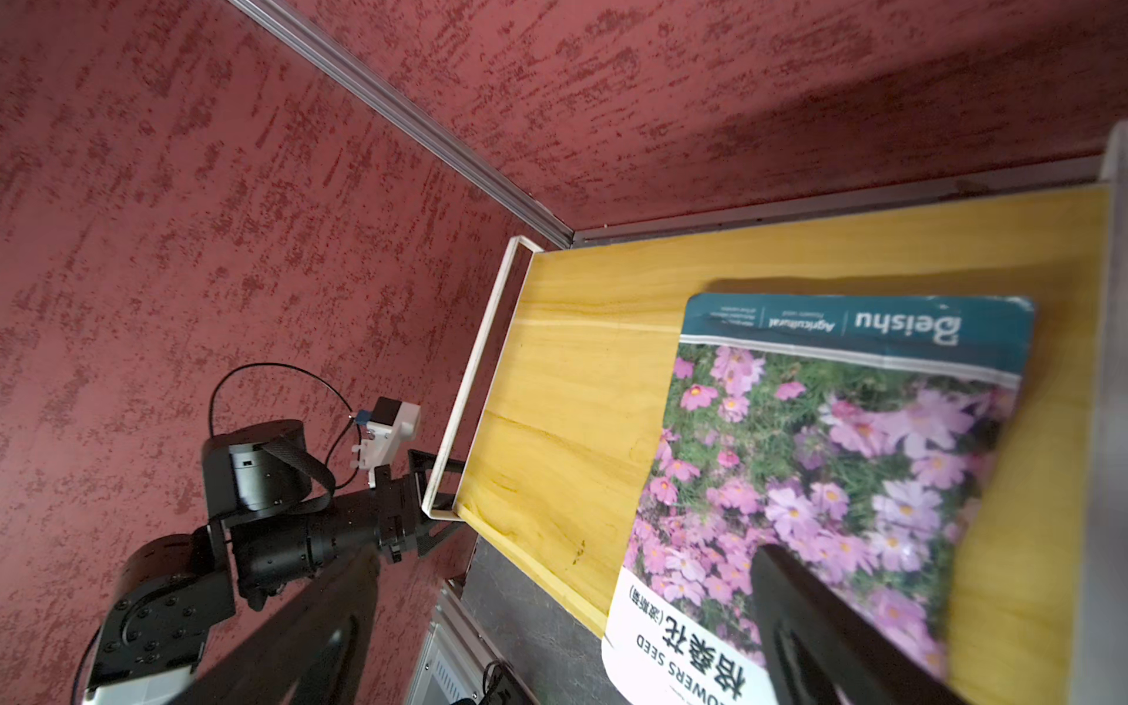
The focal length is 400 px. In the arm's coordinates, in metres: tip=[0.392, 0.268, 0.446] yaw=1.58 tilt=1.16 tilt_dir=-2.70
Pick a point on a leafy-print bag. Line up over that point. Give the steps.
Leafy-print bag: at (840, 405)
Spot straight below the gripper: (722, 578)
Gap right in the picture ≈ 0.054 m
Gap up in the picture ≈ 0.050 m
Picture right, in the arm's axes = (cos(yaw), sin(yaw)) = (cos(1.58), sin(1.58)) = (-0.009, 1.000)
Picture up, in the arm's axes = (-sin(yaw), cos(yaw)) = (-1.000, -0.009)
Move = gap right × picture right + gap up × picture up = 0.054 × (-0.009, 1.000) + 0.050 × (-1.000, -0.009) = (-0.050, 0.054) m
New position = tip + move = (0.392, 0.268) + (-0.050, 0.054) = (0.342, 0.322) m
Length of the move = √((-0.050)² + 0.054²) = 0.074 m
Lined up before the move (within 0.02 m)? 0.074 ≥ 0.02, so no
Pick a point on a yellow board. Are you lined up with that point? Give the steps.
Yellow board: at (566, 444)
Spot straight below the gripper: (722, 578)
Gap right in the picture ≈ -0.085 m
Gap up in the picture ≈ 0.066 m
Picture right, in the arm's axes = (cos(yaw), sin(yaw)) = (cos(1.58), sin(1.58)) = (-0.009, 1.000)
Picture up, in the arm's axes = (-sin(yaw), cos(yaw)) = (-1.000, -0.009)
Move = gap right × picture right + gap up × picture up = -0.085 × (-0.009, 1.000) + 0.066 × (-1.000, -0.009) = (-0.065, -0.086) m
New position = tip + move = (0.392, 0.268) + (-0.065, -0.086) = (0.327, 0.182) m
Length of the move = √((-0.065)² + (-0.086)²) = 0.108 m
Lined up (within 0.02 m)? 0.108 ≥ 0.02, so no
